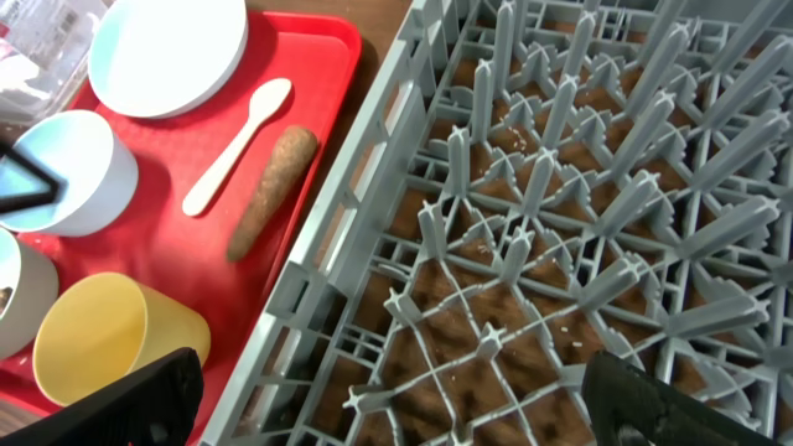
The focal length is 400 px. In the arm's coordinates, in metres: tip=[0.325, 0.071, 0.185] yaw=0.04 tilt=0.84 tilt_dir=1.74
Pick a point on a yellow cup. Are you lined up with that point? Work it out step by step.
Yellow cup: at (114, 326)
Where the gripper would land if lowered vertically: (433, 383)
Error right in the image ≈ -0.227 m
Error up in the image ≈ 0.037 m
Image right, in the arm's axes = (cos(yaw), sin(yaw)) = (cos(0.04), sin(0.04)) = (0.999, 0.040)
Image up, in the arm's axes = (-sin(yaw), cos(yaw)) = (-0.040, 0.999)
Move = error right · image right + error up · image up = -0.227 · (0.999, 0.040) + 0.037 · (-0.040, 0.999) = (-0.228, 0.028) m
New position = tip + move = (0.325, 0.071) + (-0.228, 0.028) = (0.097, 0.099) m
Length of the move = √((-0.228)² + 0.028²) = 0.230 m
Lined up (within 0.02 m)? 0.230 ≥ 0.02, so no
